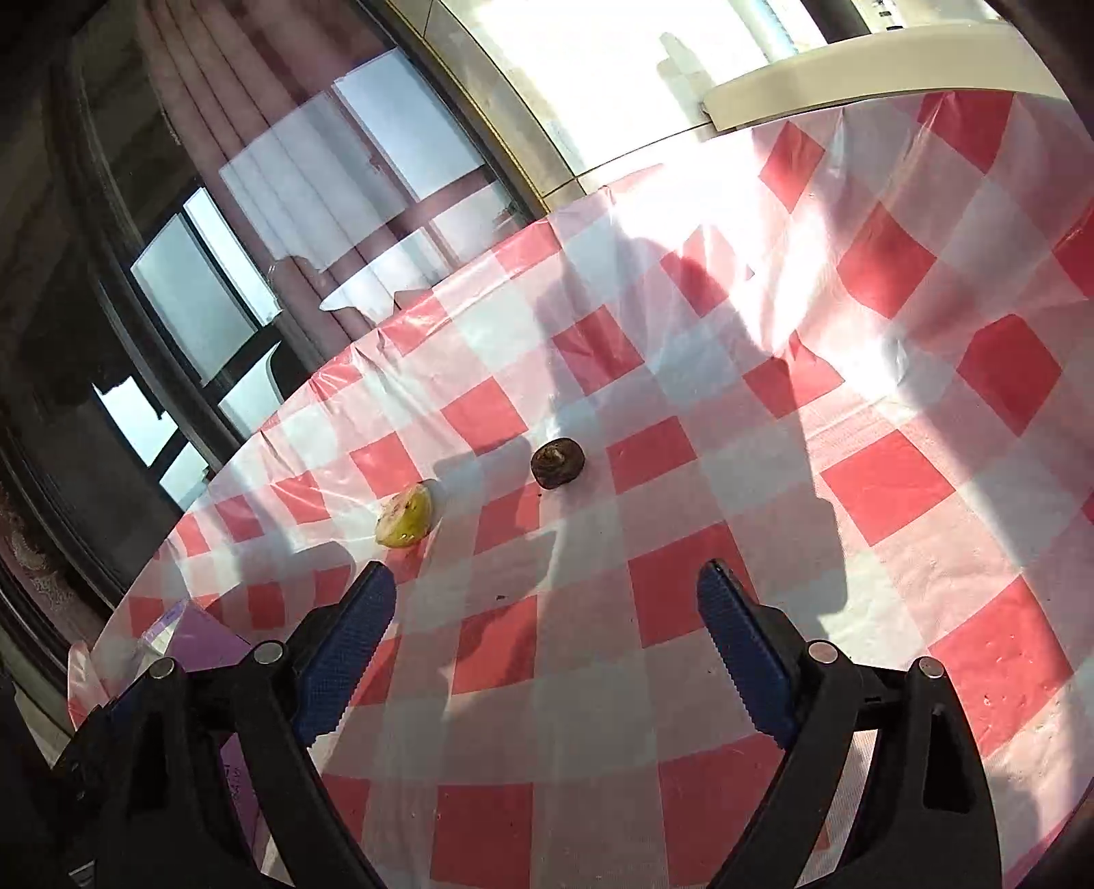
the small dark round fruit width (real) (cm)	3.9
